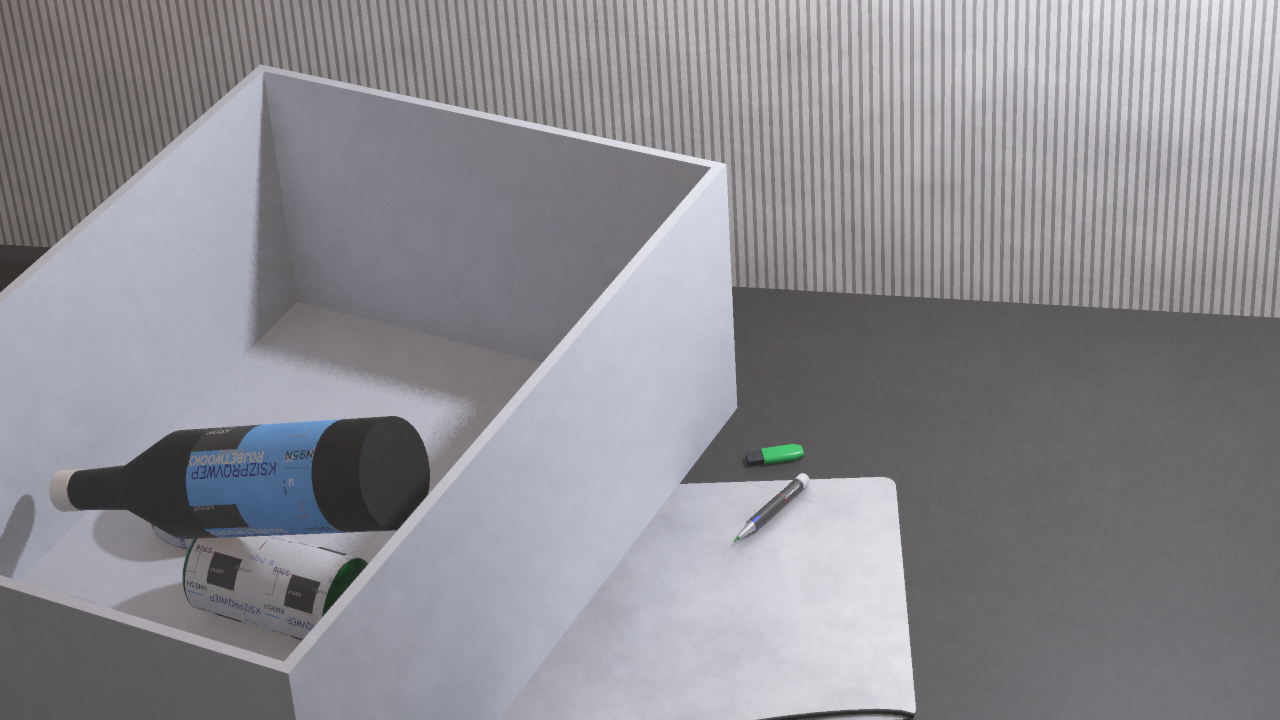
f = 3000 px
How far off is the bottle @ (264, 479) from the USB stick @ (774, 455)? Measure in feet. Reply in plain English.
As the crow flies, the USB stick @ (774, 455) to the bottle @ (264, 479) is 1.4ft.
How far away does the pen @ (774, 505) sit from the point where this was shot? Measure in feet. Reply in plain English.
Relative to the camera, the pen @ (774, 505) sits at a depth of 7.2ft.
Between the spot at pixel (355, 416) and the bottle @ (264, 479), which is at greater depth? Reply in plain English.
Of the spot at pixel (355, 416) and the bottle @ (264, 479), the one farther from the camera is the spot at pixel (355, 416).
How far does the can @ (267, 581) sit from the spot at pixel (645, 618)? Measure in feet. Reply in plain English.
distance from the spot at pixel (645, 618) to the can @ (267, 581) is roughly 0.9ft
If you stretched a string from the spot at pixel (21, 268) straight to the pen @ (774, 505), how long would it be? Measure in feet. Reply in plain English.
As the crow flies, the spot at pixel (21, 268) to the pen @ (774, 505) is 2.4ft.
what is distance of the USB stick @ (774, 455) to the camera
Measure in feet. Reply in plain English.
The distance between the camera and the USB stick @ (774, 455) comes out to 7.3ft.
